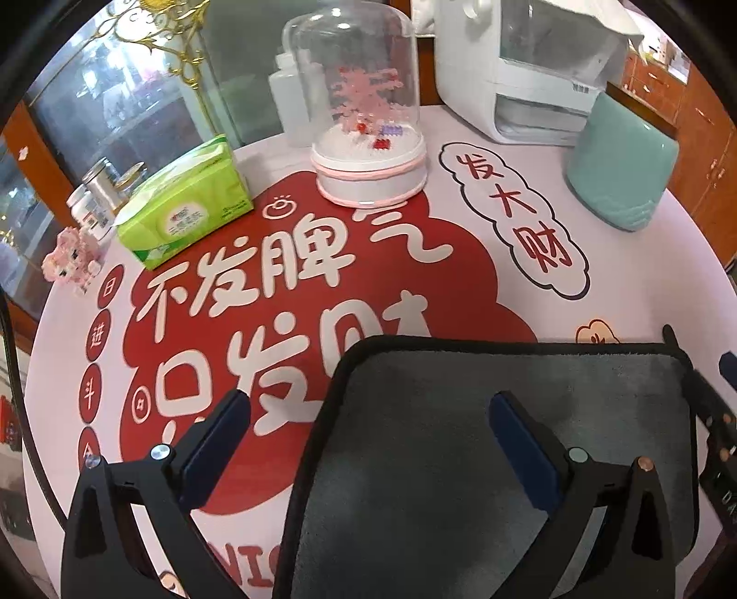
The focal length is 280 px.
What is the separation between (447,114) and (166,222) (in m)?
0.39

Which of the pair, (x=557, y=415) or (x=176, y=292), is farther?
(x=176, y=292)

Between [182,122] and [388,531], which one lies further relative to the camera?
[182,122]

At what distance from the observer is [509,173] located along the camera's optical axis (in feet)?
0.81

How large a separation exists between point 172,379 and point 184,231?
14.1 cm

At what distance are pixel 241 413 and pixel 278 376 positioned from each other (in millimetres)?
69

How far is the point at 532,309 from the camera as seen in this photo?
0.565 ft

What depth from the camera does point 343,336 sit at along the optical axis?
17.9 cm

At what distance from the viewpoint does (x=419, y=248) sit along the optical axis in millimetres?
207

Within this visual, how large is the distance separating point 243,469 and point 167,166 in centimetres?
30.0

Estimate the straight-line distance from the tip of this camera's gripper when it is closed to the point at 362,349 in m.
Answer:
0.03

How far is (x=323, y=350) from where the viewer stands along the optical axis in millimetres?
175

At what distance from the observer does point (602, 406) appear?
4.89 inches

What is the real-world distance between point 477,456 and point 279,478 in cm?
11.0

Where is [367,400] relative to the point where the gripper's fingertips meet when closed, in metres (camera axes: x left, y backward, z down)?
(-0.001, -0.015, 0.012)

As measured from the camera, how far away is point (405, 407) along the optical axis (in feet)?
0.47

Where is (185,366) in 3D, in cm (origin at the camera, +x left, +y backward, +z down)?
(13.6, -18.0, 4.1)

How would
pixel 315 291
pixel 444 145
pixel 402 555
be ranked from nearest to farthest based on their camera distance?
pixel 402 555
pixel 315 291
pixel 444 145

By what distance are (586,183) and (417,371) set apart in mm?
257

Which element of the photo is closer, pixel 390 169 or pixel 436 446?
pixel 436 446

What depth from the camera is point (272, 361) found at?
175mm

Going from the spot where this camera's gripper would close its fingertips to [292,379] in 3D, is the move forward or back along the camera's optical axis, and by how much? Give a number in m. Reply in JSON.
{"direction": "forward", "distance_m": 0.037}

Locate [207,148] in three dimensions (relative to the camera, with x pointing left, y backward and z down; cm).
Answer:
(16.3, -22.1, -16.8)

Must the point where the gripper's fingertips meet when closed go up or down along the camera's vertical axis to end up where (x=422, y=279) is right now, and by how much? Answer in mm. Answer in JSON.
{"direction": "up", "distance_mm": 57}

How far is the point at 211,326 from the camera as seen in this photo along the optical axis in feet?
0.64

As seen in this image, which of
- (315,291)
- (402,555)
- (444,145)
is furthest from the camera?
(444,145)

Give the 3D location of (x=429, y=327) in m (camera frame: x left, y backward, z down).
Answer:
(-0.040, -0.175, 0.009)
